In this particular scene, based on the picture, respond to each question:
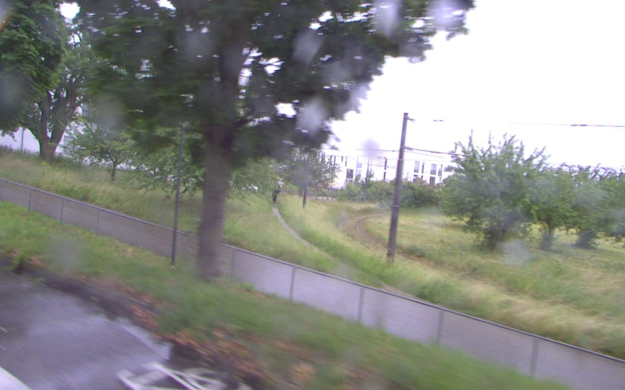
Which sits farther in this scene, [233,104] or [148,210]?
[148,210]

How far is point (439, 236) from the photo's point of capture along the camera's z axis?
3369 cm

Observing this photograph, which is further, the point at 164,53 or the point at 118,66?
the point at 118,66

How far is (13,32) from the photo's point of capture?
42.3ft

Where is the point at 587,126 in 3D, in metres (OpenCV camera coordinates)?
(9.45, -2.26, 14.63)

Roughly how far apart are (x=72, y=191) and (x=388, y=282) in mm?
16917

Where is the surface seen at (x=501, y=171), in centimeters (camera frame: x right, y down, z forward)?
(1067, -129, 2414)

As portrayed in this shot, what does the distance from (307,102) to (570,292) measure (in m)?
17.8

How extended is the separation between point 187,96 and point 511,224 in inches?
938

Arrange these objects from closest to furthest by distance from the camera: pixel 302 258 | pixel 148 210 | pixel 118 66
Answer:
pixel 118 66
pixel 302 258
pixel 148 210

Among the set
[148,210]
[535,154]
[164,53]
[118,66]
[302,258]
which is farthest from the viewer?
[535,154]

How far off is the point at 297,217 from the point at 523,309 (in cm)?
1699

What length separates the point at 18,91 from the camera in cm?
1126

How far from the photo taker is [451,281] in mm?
15661

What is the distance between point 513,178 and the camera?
934 inches

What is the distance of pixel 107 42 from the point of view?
5.66 metres

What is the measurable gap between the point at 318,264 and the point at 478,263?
10.5 metres

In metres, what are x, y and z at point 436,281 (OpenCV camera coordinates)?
(4.44, 2.99, 15.40)

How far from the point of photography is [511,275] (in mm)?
20559

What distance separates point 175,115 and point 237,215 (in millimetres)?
15966

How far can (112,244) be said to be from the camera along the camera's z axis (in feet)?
48.7

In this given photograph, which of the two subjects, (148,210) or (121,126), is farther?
(148,210)

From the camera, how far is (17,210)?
17.4 metres
